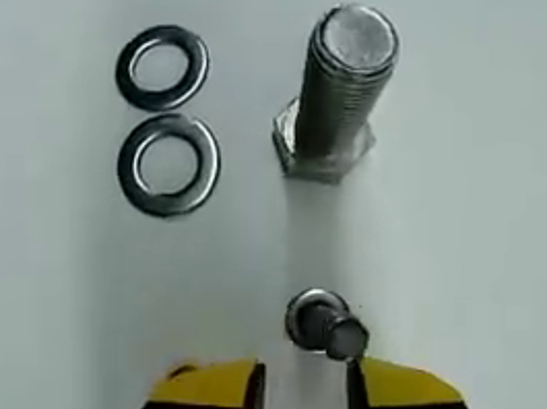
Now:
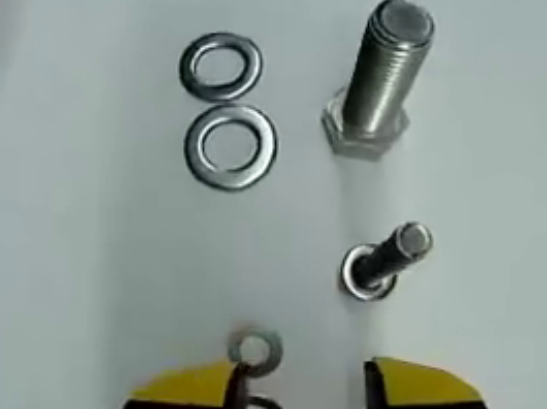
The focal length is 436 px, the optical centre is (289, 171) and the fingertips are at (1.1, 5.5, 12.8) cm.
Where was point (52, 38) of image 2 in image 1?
out of view
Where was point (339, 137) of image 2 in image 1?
[290, 159]
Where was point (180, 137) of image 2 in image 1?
[114, 155]
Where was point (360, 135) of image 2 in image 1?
[313, 163]
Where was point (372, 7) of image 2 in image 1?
[320, 16]
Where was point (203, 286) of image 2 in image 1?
[143, 316]
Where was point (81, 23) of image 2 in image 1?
[20, 20]
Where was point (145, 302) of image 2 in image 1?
[82, 328]
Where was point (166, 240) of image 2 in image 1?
[100, 271]
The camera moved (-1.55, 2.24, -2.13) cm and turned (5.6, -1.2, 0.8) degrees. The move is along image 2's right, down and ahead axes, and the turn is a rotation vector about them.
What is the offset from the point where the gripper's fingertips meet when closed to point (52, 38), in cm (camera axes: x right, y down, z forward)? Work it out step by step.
In image 1: out of view, so can't triangulate
Estimated depth: about 18.9 cm
Right of the camera: about -11.9 cm
Down from the camera: about -6.7 cm
Offset = (right, down, depth) - fingertips = (-11.9, -6.7, 18.9) - (1.1, 5.5, 12.8) = (-13.0, -12.2, 6.1) cm
Between the fingers? no
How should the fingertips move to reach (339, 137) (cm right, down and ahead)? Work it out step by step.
In image 1: (290, 159)
Lens distortion: small
Corrected for the turn = (290, 159) rotated by (-5.6, 1.2, -0.8) degrees = (299, 202)
Shift in y = 202 - 137 = 65 px
Pixels from centre = 202 - 171 = 31 px
Depth = (focal length * move down - pixels from centre * move ahead) / shift = (436 * 2.24 - 31 * (-2.13)) / 65 = (976.64 - (-66.03)) / 65 = 1042.67 / 65 = 16.0 cm
Right of the camera = (x - centre x) * depth / focal length = (339 - 289) * 16.0 / 436 = 1.8 cm
Down from the camera = (y - centre y) * depth / focal length = (137 - 171) * 16.0 / 436 = -1.2 cm
Offset = (right, down, depth) - fingertips = (1.8, -1.2, 16.0) - (1.1, 5.5, 12.8) = (0.7, -6.7, 3.2) cm
Between the fingers? no
